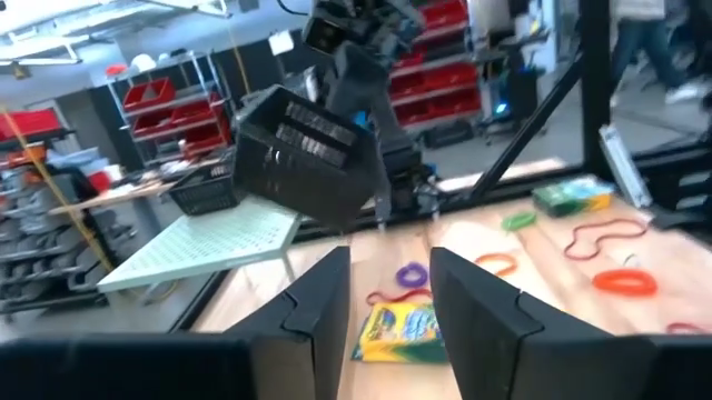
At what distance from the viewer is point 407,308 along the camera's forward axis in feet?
1.46

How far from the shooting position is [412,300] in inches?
19.30

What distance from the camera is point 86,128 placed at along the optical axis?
4349mm

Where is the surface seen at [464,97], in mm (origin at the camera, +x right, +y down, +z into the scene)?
(1107, -1116, 3775)

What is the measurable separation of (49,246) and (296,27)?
3.25 meters

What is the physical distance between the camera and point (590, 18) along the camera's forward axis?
567 mm

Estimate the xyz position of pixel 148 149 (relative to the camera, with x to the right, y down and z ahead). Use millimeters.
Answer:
(-2526, -647, 4295)

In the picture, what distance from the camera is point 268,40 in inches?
156.34

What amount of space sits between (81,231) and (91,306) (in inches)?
22.76

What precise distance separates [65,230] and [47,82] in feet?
10.76

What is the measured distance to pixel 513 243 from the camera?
21.95 inches

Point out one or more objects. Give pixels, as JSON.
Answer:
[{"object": "basket", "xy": [300, 167]}]

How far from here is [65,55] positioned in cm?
446.1

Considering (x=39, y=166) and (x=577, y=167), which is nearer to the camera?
(x=577, y=167)

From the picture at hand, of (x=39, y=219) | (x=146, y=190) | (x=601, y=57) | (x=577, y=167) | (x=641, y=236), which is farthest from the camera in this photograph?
(x=39, y=219)

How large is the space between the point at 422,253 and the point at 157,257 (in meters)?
0.39

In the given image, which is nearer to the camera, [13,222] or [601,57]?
[601,57]

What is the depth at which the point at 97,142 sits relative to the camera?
4411mm
